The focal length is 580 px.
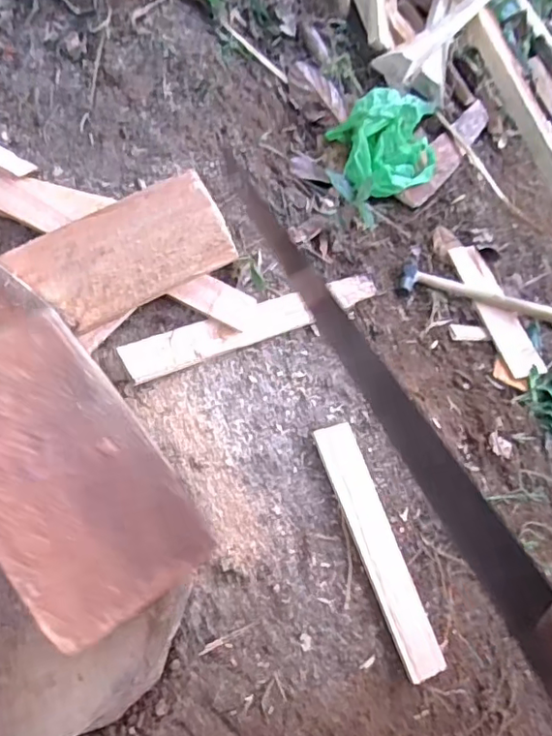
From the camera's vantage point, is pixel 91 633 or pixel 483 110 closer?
pixel 91 633

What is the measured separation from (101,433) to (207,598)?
0.221 metres

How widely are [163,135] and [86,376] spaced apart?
37.7 centimetres

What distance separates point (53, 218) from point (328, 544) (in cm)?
41.1

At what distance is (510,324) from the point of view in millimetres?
774

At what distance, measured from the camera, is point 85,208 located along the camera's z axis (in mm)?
574

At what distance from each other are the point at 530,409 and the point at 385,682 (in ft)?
1.217

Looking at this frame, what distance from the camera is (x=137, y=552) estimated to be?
0.352 meters

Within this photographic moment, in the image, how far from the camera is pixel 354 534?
550 mm

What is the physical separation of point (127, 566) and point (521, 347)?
1.959 feet

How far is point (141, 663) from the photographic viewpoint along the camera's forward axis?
354mm

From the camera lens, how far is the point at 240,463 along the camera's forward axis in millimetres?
541

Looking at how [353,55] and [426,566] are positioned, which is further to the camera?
[353,55]

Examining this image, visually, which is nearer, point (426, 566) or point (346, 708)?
point (346, 708)

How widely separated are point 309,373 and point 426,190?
1.363 feet

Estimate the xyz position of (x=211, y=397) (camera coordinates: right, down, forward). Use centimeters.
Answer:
(-6.2, 2.8, 55.4)

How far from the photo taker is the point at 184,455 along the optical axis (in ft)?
1.737

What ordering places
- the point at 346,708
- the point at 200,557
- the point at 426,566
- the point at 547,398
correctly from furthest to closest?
the point at 547,398, the point at 426,566, the point at 346,708, the point at 200,557

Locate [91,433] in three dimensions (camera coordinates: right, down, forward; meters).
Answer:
(-0.117, 0.041, 0.363)

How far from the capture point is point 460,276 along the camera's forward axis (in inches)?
32.12

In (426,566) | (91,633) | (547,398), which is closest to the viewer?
(91,633)

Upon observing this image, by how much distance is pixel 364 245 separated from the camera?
0.767 metres

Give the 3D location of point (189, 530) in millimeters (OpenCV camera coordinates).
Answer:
(-55, 104, 367)
